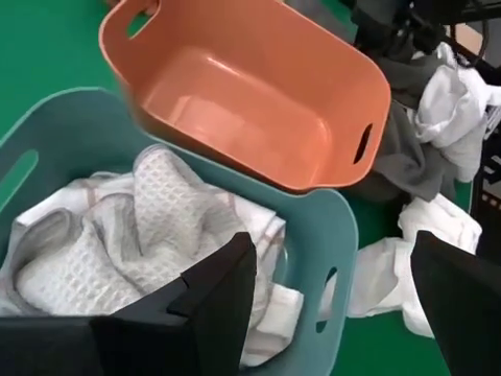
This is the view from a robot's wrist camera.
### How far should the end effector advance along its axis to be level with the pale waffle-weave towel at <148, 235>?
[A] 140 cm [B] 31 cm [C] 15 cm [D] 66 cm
[C]

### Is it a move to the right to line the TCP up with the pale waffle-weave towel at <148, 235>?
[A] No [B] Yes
[A]

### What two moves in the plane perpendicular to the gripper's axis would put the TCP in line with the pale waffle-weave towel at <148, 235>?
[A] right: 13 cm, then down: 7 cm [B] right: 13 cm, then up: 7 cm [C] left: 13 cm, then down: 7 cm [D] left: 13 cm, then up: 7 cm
[C]

